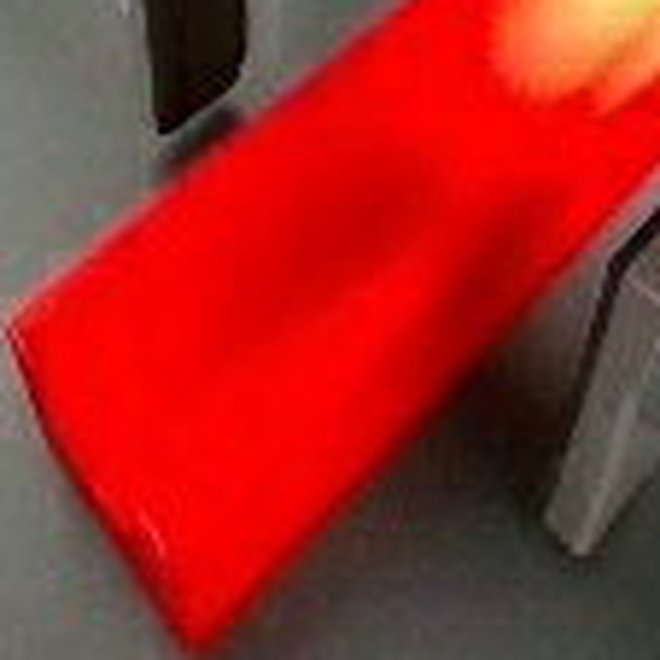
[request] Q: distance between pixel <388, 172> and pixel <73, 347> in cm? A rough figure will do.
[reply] 5
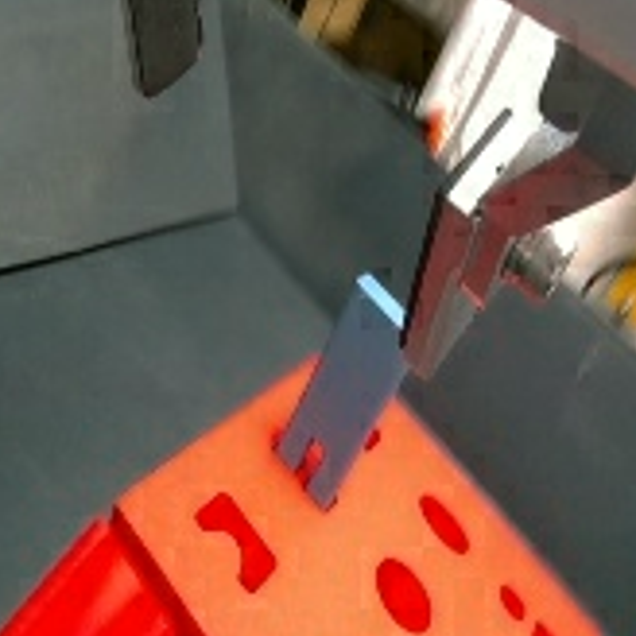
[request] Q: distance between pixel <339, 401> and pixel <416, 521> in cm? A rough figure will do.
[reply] 10
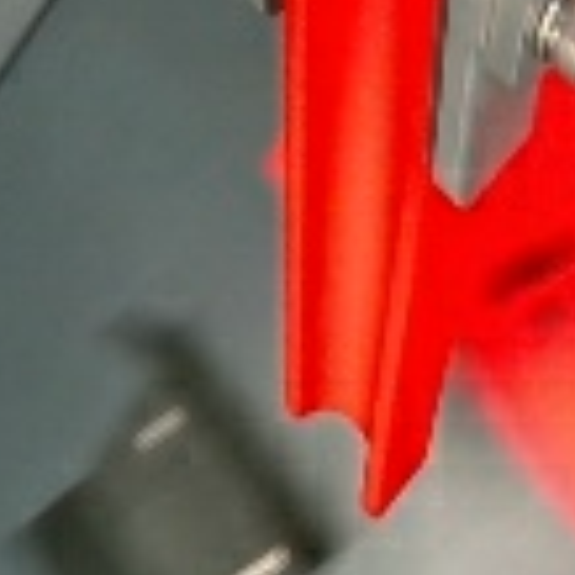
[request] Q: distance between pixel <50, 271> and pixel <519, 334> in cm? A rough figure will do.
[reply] 27
